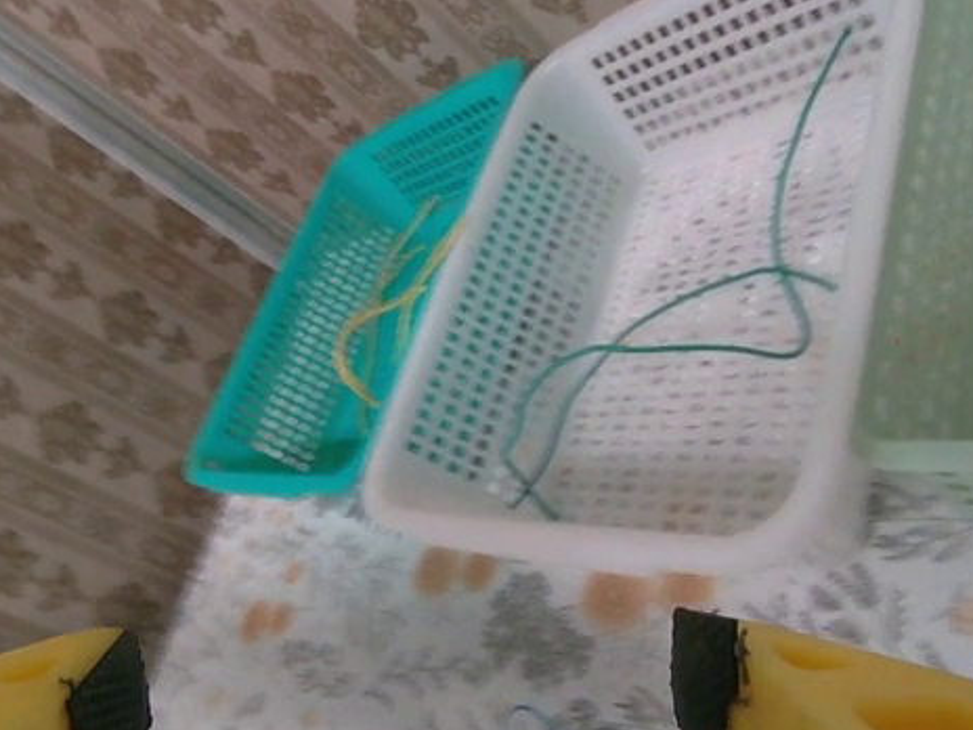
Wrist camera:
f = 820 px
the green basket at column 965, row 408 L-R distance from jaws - 23 centimeters right
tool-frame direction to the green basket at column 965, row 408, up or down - down
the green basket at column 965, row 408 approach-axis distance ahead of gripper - 22 centimeters
